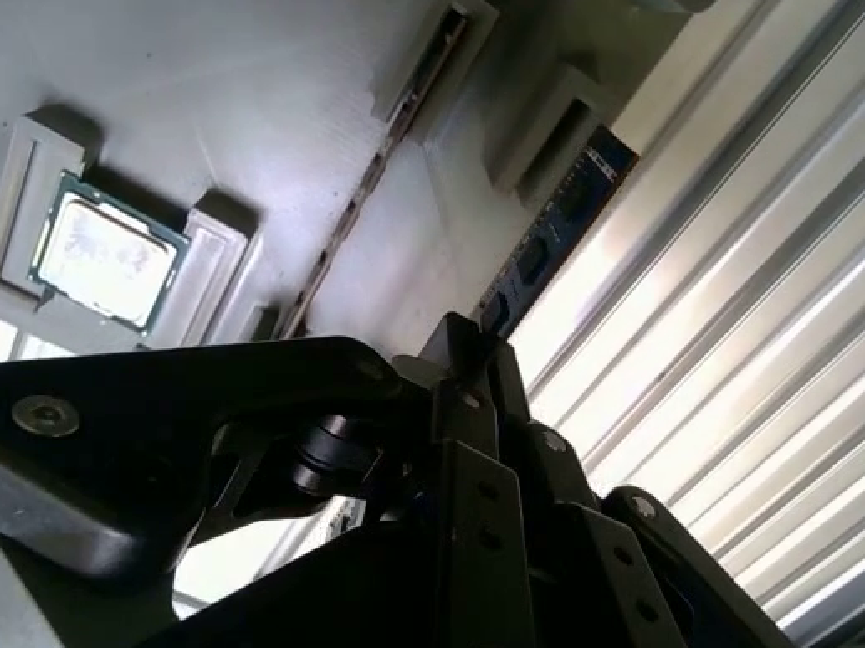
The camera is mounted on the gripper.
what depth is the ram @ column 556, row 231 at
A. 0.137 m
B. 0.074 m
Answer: A
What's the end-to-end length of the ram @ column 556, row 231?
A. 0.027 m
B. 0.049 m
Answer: B
